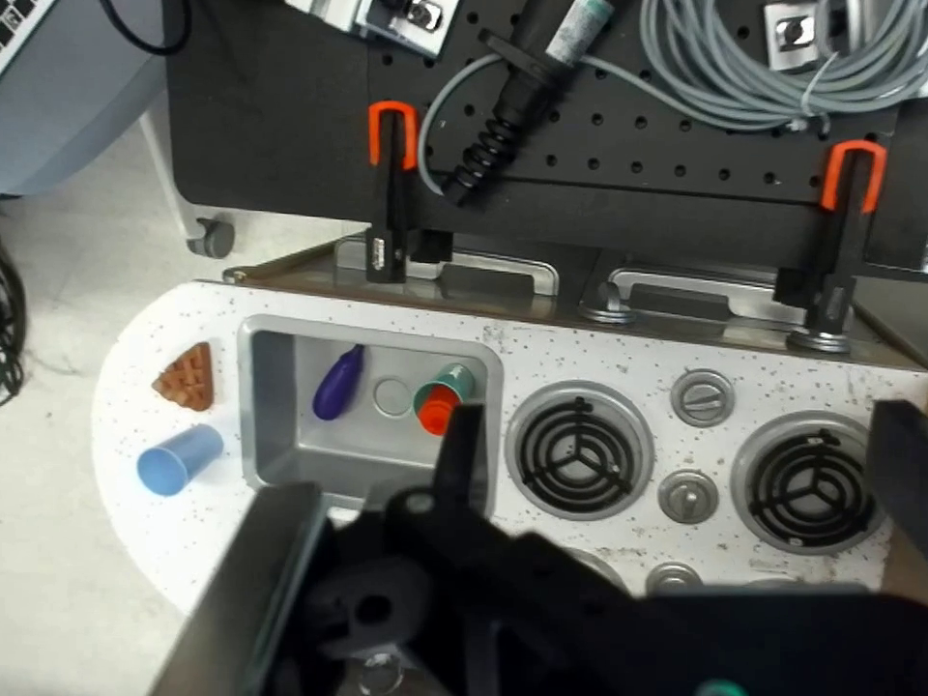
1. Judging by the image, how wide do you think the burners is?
Roughly 12.5 cm.
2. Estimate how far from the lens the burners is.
Roughly 62.0 cm.
